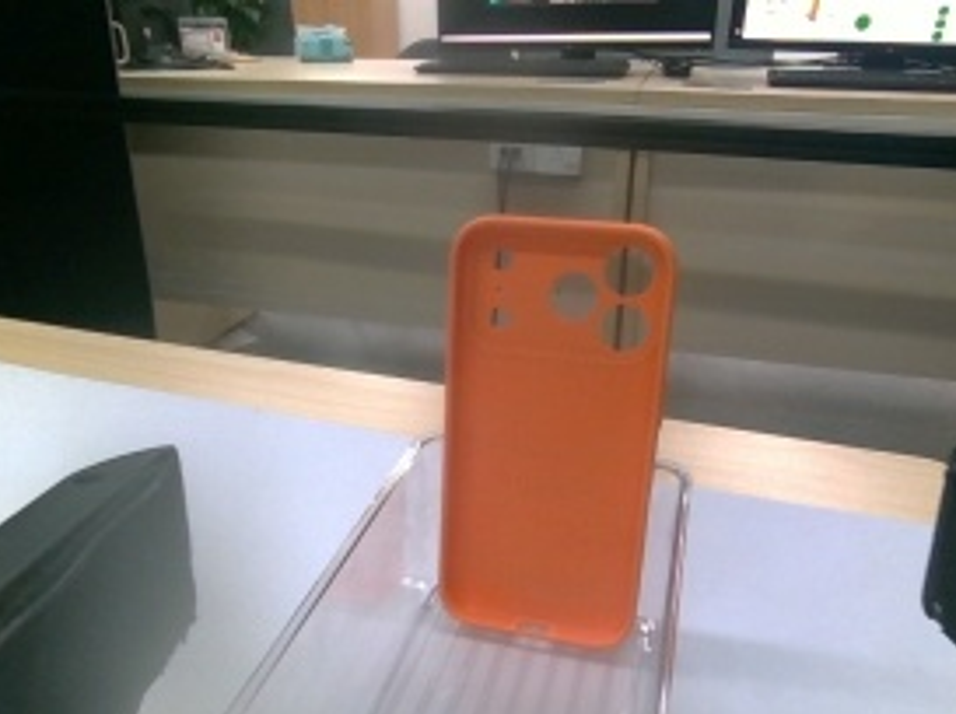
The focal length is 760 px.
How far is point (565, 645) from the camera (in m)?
0.290
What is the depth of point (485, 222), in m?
0.251
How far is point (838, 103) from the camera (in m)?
1.236
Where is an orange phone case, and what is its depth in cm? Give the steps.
Position in the image: (565, 285)
Edges: (533, 634), (567, 223)
Apparent size = √((567 − 533)² + (634 − 223)²) = 412 px
True size ≈ 15.3 cm
Depth = focal length × true size / apparent size = 760 × 15.3 / 412 = 28.2 cm
